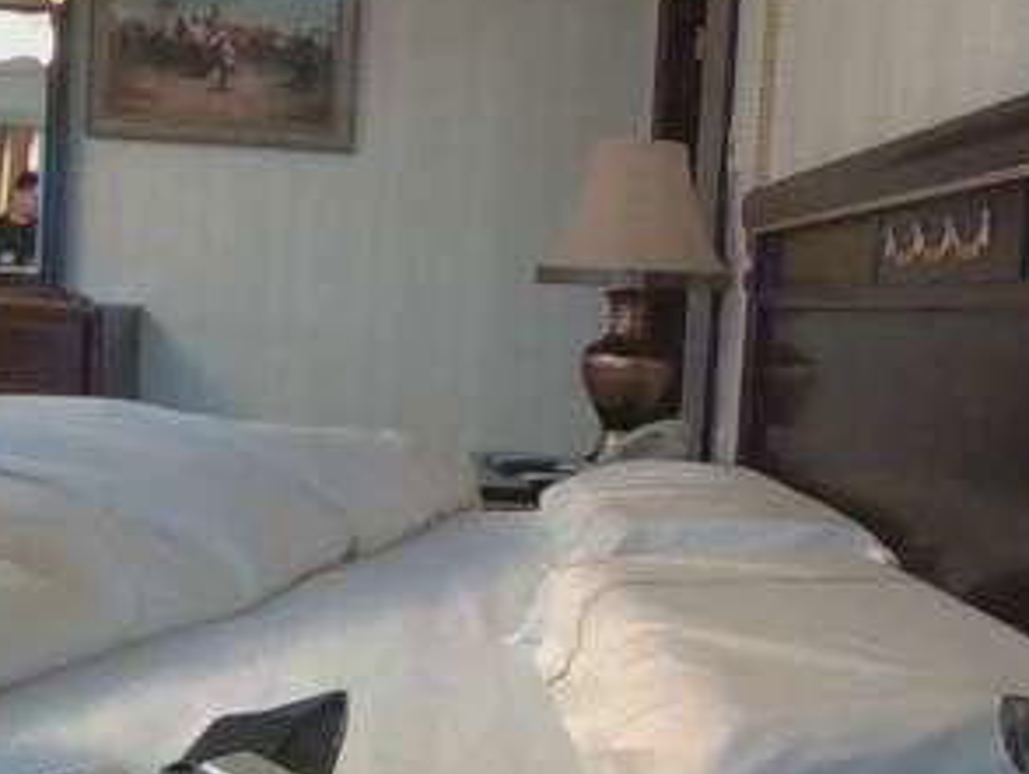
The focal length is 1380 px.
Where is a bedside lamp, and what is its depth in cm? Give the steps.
Location: (631, 239)
Endpoints: (592, 159), (671, 391)
Size in the image = √((671 − 592)² + (391 − 159)²) = 245 px
Actual size ≈ 52.6 cm
Distance = focal length × actual size ÷ size in the image = 1380 × 52.6 ÷ 245 = 296.3 cm
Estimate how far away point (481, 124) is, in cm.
417.3
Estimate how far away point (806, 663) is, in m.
1.015
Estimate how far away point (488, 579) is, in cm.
183.4
